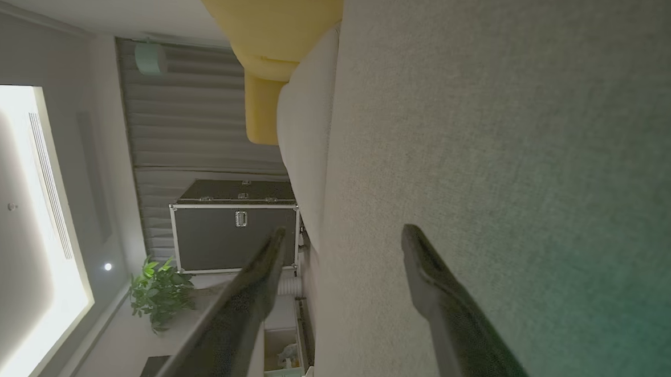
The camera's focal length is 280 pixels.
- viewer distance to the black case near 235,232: 275.1cm.
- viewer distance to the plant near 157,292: 294.4cm.
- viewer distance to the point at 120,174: 346.0cm.
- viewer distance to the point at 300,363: 237.1cm.
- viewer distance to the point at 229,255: 280.0cm.
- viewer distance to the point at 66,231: 260.8cm.
